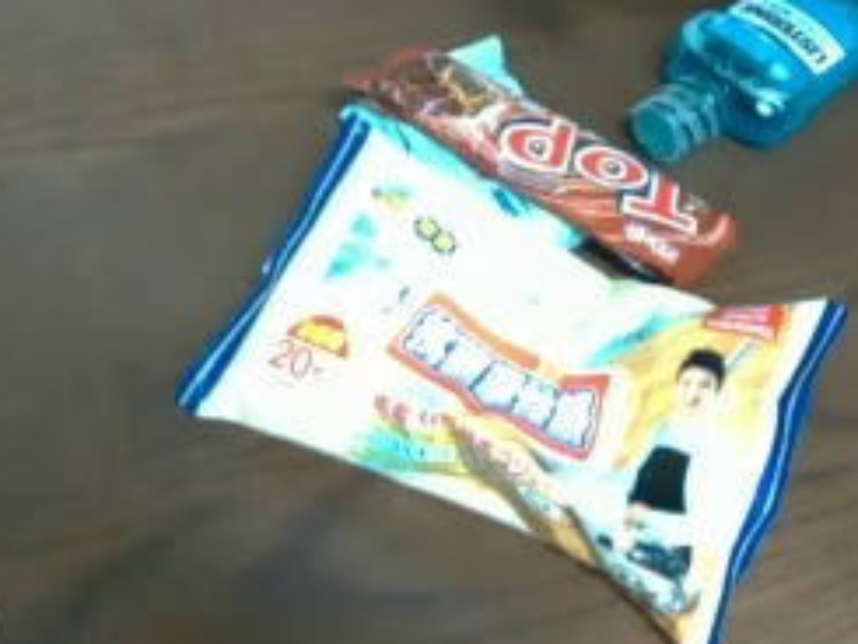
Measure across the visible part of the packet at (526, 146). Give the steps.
Physical size ≈ 16.7 cm
Edge pixels: (390, 63), (716, 261)
Size in the image = √((716 − 390)² + (261 − 63)²) = 381 px
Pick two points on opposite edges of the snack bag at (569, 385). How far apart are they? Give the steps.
Physical size ≈ 20.4 cm
Edge pixels: (286, 244), (778, 490)
Size in the image = √((778 − 286)² + (490 − 244)²) = 550 px
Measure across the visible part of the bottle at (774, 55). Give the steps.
Physical size ≈ 6.4 cm
Edge pixels: (740, 4), (814, 114)
Size in the image = √((814 − 740)² + (114 − 4)²) = 133 px
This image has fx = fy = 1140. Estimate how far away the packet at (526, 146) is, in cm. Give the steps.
Distance = focal length × physical size ÷ size in the image = 1140 × 16.7 ÷ 381 = 50.0 cm
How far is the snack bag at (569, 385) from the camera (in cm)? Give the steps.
Distance = focal length × physical size ÷ size in the image = 1140 × 20.4 ÷ 550 = 42.3 cm
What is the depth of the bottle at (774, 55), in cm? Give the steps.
Distance = focal length × physical size ÷ size in the image = 1140 × 6.4 ÷ 133 = 54.9 cm
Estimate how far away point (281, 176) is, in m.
0.517
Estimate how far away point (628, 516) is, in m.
0.389
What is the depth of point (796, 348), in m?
0.408
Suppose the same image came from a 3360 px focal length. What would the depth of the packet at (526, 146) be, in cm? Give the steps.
Distance = focal length × physical size ÷ size in the image = 3360 × 16.7 ÷ 381 = 147.3 cm
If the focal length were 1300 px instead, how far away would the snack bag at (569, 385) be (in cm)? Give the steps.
Distance = focal length × physical size ÷ size in the image = 1300 × 20.4 ÷ 550 = 48.2 cm
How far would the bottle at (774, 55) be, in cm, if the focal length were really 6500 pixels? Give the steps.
Distance = focal length × physical size ÷ size in the image = 6500 × 6.4 ÷ 133 = 312.8 cm
